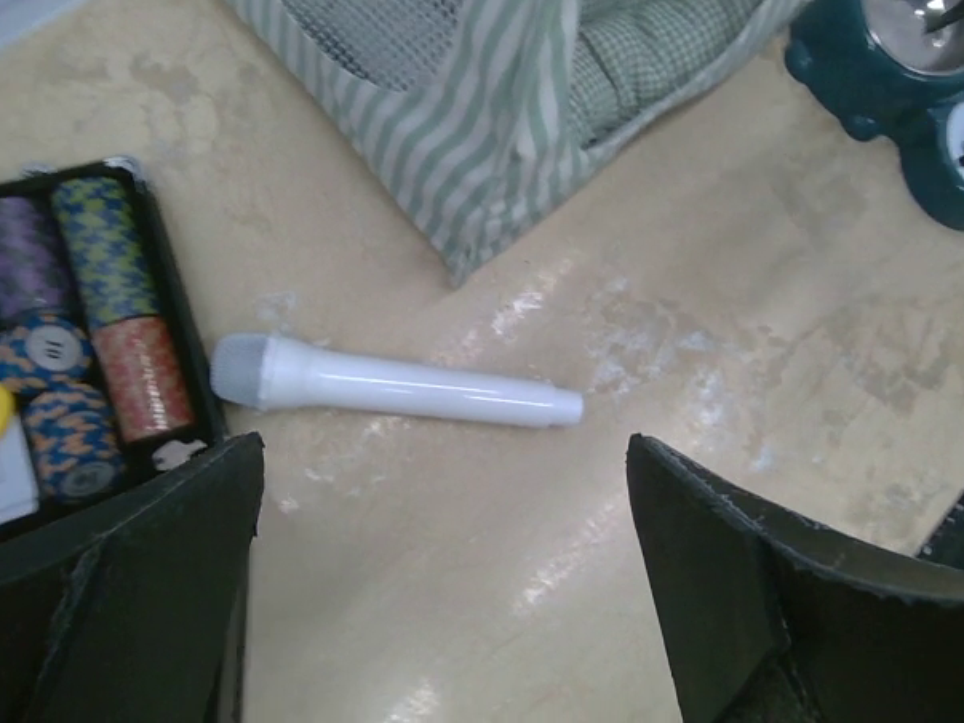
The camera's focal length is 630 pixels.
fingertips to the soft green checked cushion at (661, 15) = 42.4 cm
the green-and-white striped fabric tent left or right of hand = right
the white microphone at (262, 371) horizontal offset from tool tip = 11.4 cm left
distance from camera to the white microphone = 35.9 cm
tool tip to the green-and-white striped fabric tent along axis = 21.3 cm
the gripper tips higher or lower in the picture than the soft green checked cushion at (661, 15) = lower
